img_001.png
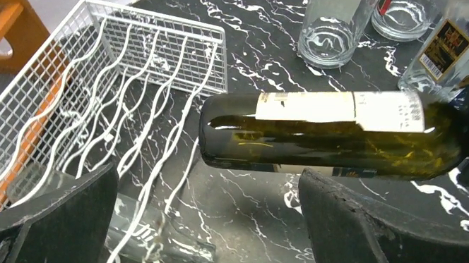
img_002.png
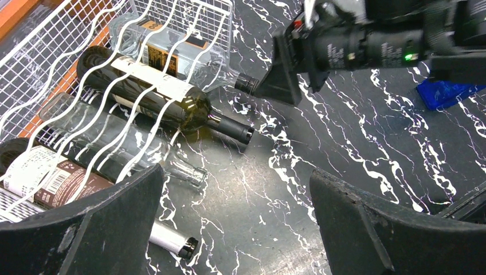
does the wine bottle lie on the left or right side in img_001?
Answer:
right
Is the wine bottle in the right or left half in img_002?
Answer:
left
